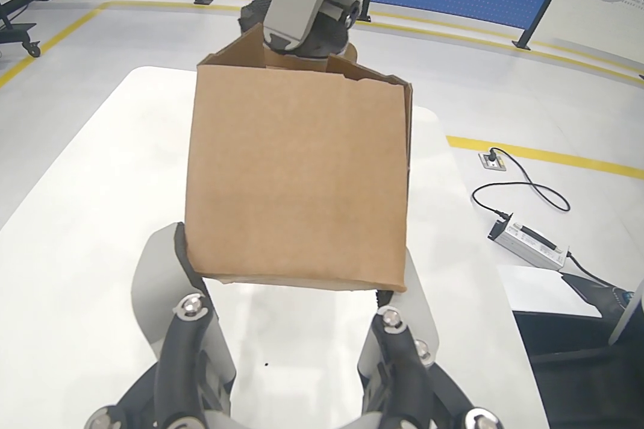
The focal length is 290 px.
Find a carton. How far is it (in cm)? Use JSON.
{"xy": [297, 172], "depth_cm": 10.5}
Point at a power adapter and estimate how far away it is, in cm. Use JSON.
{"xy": [529, 238], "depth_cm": 109.0}
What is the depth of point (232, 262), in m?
0.10
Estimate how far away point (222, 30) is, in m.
2.10
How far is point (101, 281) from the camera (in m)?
0.29
